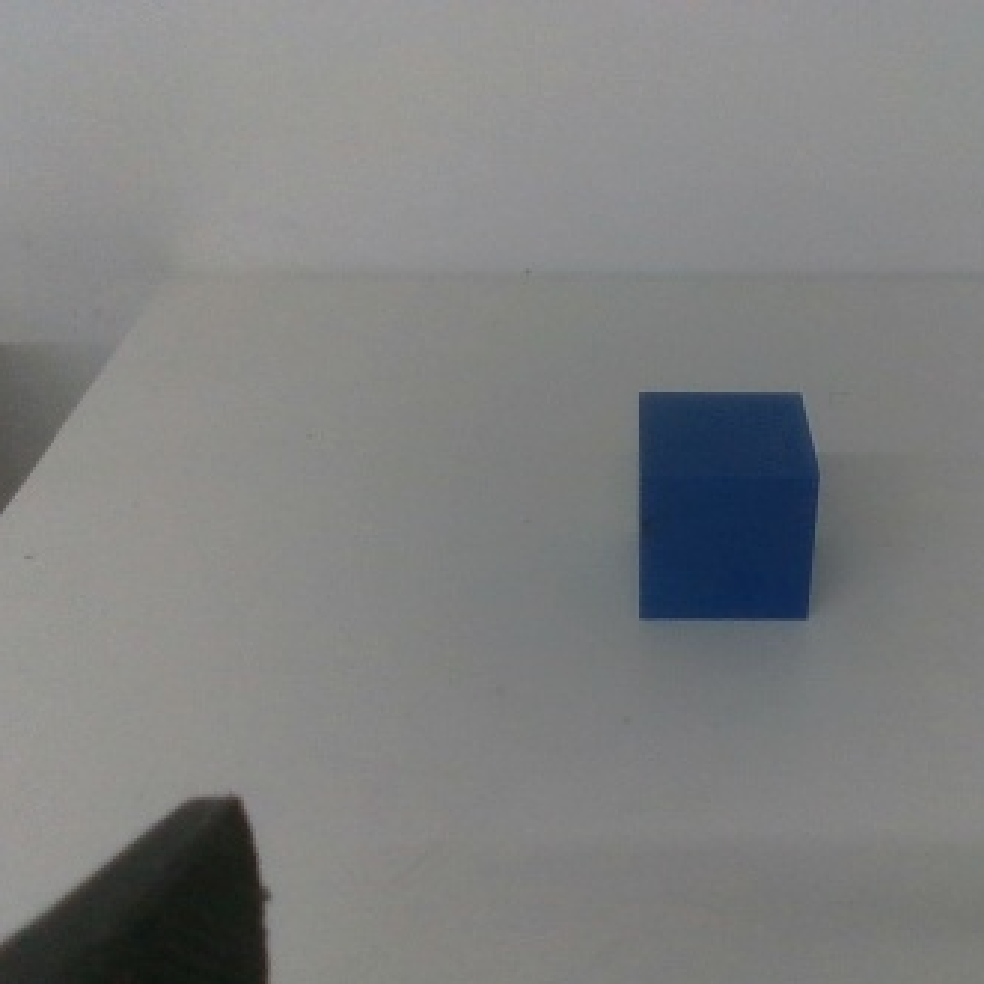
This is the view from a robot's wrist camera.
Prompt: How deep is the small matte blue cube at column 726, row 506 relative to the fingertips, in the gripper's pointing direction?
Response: 249 millimetres.

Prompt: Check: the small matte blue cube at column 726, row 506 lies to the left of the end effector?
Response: No.

